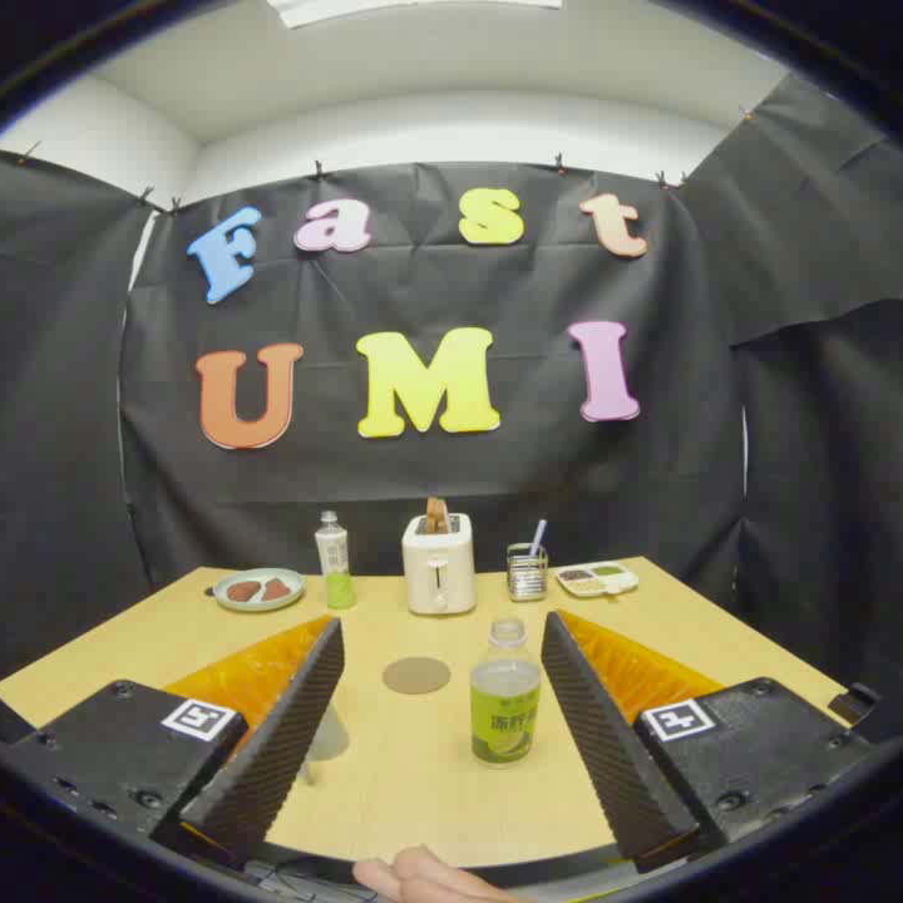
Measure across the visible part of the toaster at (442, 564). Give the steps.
Actual span: about 12.0 cm
Endpoints: (404, 567), (473, 562)
Span in pixels = sqrt((473 - 404)^2 + (567 - 562)^2) = 69 px
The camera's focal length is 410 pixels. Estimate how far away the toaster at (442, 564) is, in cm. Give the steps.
Depth = focal length * actual span / span in pixels = 410 * 12.0 / 69 = 71.3 cm
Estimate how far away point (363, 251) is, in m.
0.98
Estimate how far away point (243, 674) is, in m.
0.09
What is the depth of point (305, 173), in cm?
96.5
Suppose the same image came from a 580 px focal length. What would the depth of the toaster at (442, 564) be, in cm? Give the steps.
Depth = focal length * actual span / span in pixels = 580 * 12.0 / 69 = 100.9 cm
